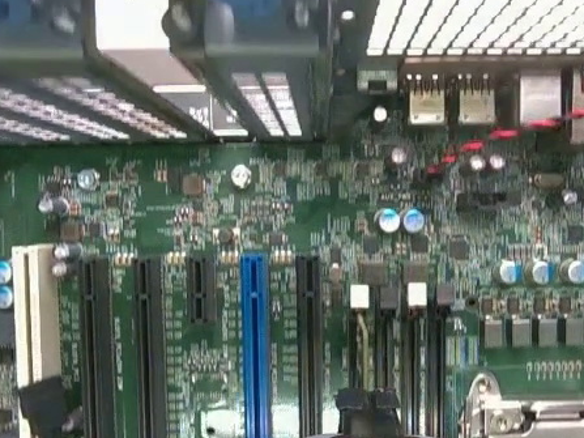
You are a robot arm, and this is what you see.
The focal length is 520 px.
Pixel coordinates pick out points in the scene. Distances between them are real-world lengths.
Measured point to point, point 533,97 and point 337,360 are 0.120 m apart.
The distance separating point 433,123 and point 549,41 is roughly 0.047 m.
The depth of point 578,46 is 0.149 m.
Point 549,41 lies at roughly 0.146 m from the camera.
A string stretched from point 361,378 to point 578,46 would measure 0.138 m.
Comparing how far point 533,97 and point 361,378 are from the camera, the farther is point 361,378.
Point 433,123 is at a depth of 0.182 m.
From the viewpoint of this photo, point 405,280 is 0.191 m away.
